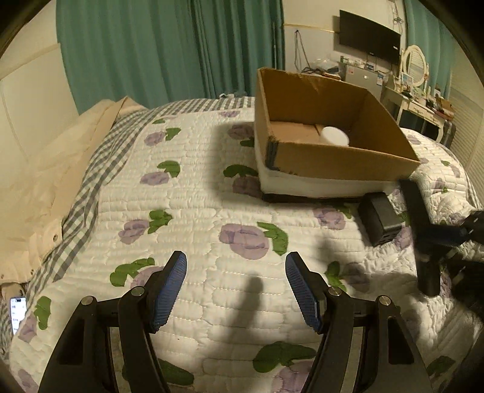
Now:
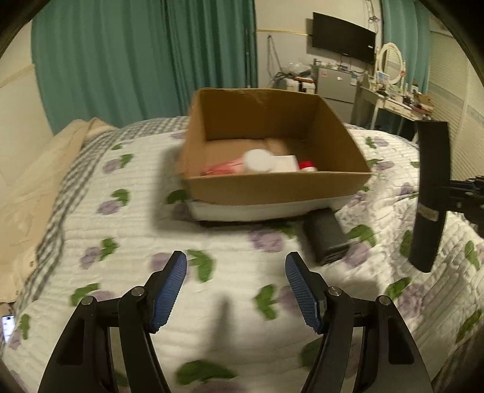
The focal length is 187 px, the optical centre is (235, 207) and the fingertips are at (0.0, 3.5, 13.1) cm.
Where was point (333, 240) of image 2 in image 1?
[388, 220]
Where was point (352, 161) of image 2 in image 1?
[401, 150]
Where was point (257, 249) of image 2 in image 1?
[322, 226]
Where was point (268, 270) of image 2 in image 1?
[333, 247]
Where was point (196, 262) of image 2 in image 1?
[268, 234]
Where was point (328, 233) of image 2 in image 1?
[383, 214]
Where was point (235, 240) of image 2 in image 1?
[302, 215]
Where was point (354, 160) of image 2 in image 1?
[403, 149]
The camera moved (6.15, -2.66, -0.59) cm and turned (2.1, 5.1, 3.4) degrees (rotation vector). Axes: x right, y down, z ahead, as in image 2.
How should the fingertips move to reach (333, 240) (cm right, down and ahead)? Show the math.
Same point in image 1: (388, 220)
Lens distortion: too large to triangulate
Depth by eye ≈ 19.7 cm
Right of the camera ≈ 11.7 cm
Down from the camera ≈ 4.0 cm
Offset = (right, down, depth) − fingertips = (11.7, 4.0, 19.7) − (0.0, 3.5, 13.1) = (11.7, 0.5, 6.6) cm
Between the fingers? no
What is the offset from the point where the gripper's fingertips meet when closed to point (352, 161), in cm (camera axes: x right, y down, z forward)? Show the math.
Same point in image 1: (401, 150)
Lens distortion: too large to triangulate
Depth by eye ≈ 21.3 cm
Right of the camera ≈ 16.1 cm
Down from the camera ≈ -6.3 cm
Offset = (right, down, depth) − fingertips = (16.1, -6.3, 21.3) − (0.0, 3.5, 13.1) = (16.1, -9.8, 8.2) cm
Between the fingers? no
